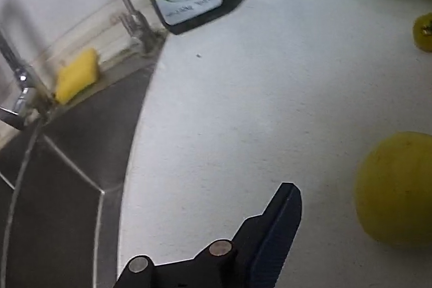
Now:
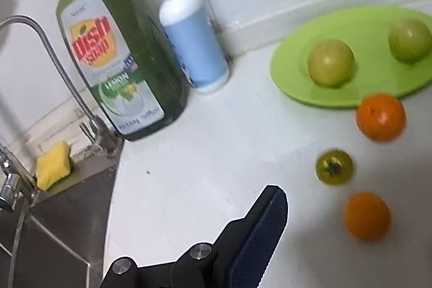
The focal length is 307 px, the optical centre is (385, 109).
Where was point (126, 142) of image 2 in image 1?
[169, 37]
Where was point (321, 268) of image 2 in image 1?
[424, 126]
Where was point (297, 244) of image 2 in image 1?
[393, 103]
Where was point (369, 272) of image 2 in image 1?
out of view
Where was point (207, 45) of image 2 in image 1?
out of view
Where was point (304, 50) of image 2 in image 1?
out of view
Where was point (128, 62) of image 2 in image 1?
out of view
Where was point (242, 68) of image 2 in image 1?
out of view
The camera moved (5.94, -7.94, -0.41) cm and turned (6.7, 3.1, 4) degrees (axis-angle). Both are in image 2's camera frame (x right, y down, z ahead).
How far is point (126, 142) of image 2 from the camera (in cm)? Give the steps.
In image 1: (169, 37)
Lens distortion: too large to triangulate
Estimated depth ≈ 30.3 cm
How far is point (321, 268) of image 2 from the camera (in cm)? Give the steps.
In image 1: (424, 126)
Lens distortion: too large to triangulate
Estimated depth ≈ 18.8 cm
